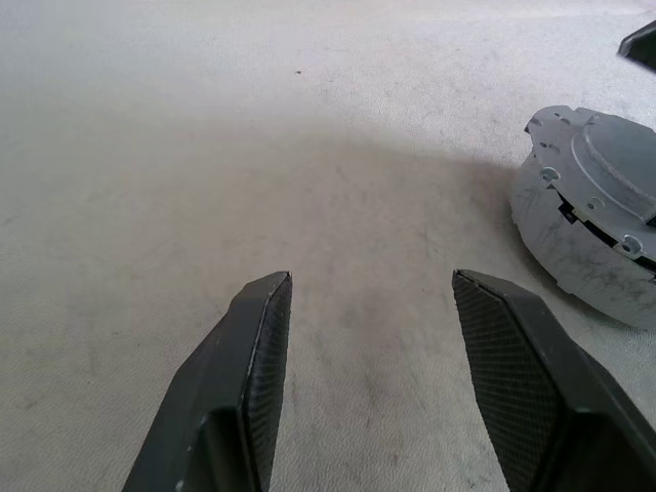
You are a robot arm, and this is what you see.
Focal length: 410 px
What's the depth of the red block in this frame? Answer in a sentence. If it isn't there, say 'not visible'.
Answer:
not visible
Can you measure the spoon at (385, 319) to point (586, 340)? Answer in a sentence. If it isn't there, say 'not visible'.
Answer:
not visible
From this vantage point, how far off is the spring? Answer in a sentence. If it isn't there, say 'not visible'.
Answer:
not visible
